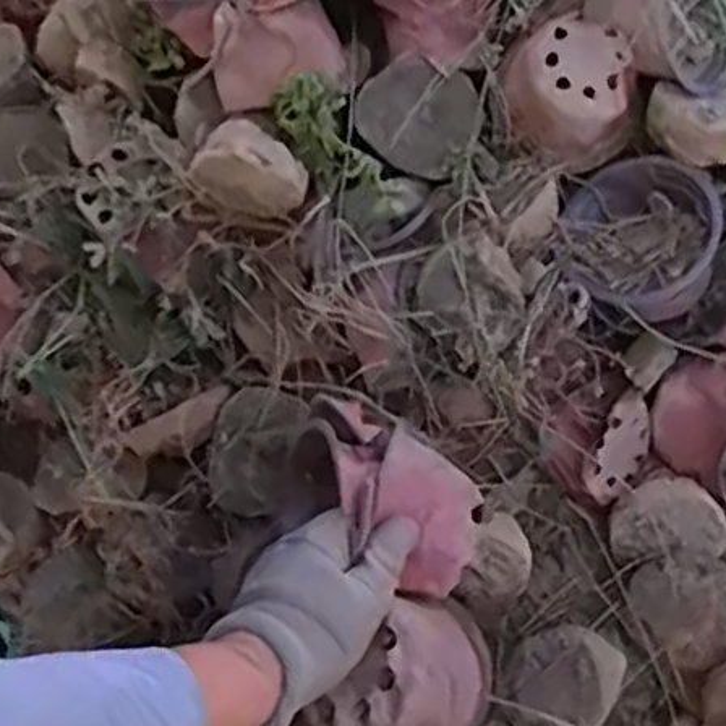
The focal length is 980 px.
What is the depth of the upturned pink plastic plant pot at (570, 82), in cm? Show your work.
Edges: (571, 12), (571, 172)
Actual size: about 10.5 cm
Apparent size = 172 - 12 = 160 px
Depth = focal length * actual size / apparent size = 980 * 10.5 / 160 = 64.3 cm
